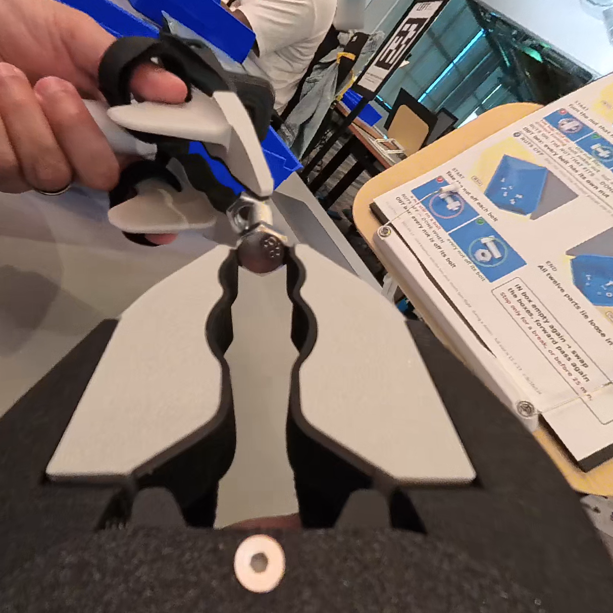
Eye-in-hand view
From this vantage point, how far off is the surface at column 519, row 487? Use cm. 7 centimeters
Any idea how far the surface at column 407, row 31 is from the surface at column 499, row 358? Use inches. 45 inches
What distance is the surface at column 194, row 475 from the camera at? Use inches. 3 inches
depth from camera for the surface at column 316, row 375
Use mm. 82 millimeters
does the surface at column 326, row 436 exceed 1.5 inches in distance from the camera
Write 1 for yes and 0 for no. 1
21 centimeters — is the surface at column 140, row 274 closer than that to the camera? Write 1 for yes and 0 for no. 0
